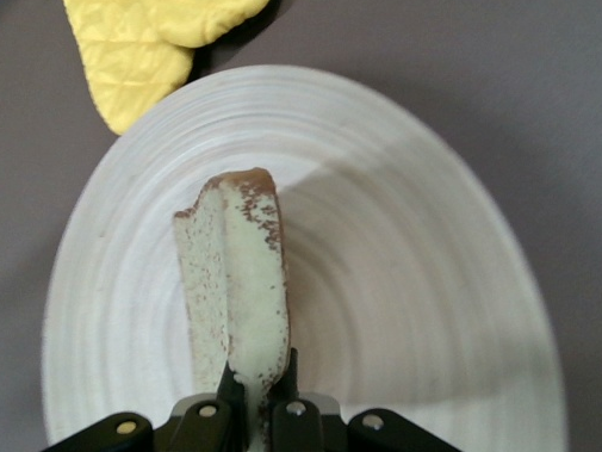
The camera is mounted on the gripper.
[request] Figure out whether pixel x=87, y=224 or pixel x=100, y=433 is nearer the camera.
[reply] pixel x=100, y=433
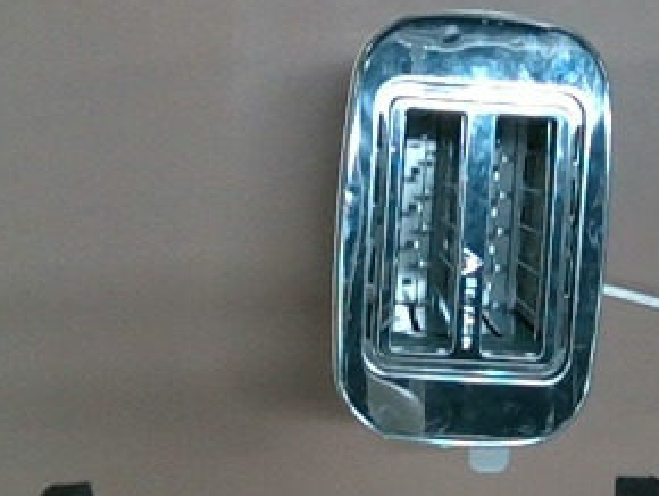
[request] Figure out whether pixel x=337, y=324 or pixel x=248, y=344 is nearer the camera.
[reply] pixel x=337, y=324
